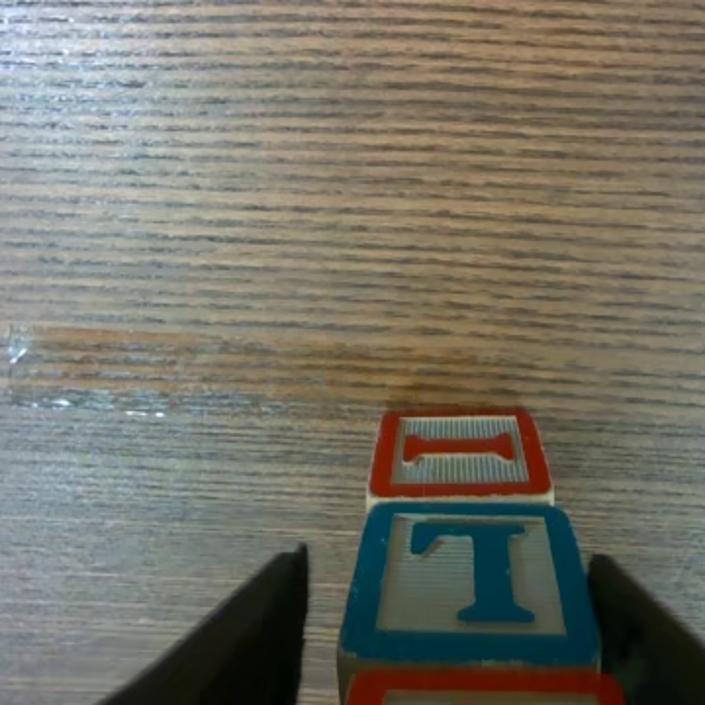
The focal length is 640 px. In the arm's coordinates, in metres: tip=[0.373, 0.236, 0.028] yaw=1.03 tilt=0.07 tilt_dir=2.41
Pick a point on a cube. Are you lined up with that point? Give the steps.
Cube: pixel (457, 457)
Going straight down, the gripper lands at: (442, 453)
Offset right in the picture: about 0.002 m
Offset up in the picture: about 0.010 m
Picture right, in the arm's axes = (cos(yaw), sin(yaw)) = (cos(1.03), sin(1.03)) = (0.515, 0.857)
Picture up, in the arm's axes = (-sin(yaw), cos(yaw)) = (-0.857, 0.515)
Move = offset right * picture right + offset up * picture up = 0.002 * (0.515, 0.857) + 0.010 * (-0.857, 0.515) = (-0.008, 0.007) m
New position = tip + move = (0.373, 0.236) + (-0.008, 0.007) = (0.365, 0.243) m
Distance to move = sqrt((-0.008)^2 + 0.007^2) = 0.011 m
Lined up (within 0.02 m)? 0.011 < 0.02, so yes
